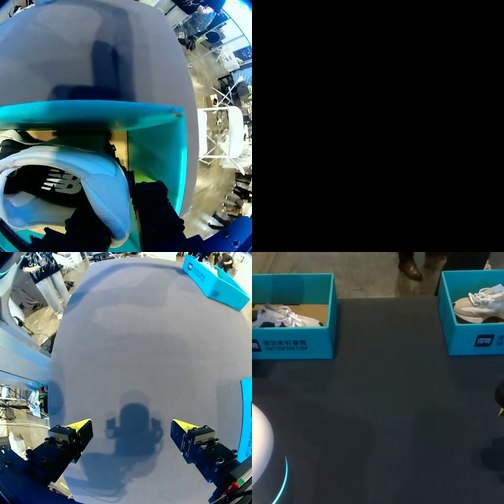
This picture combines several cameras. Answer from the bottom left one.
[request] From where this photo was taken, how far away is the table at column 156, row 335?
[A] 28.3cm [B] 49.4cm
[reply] A
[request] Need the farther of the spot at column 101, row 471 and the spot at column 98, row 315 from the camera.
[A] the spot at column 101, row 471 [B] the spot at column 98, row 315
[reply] B
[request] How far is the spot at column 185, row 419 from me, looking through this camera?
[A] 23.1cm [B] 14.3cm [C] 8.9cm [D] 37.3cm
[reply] A
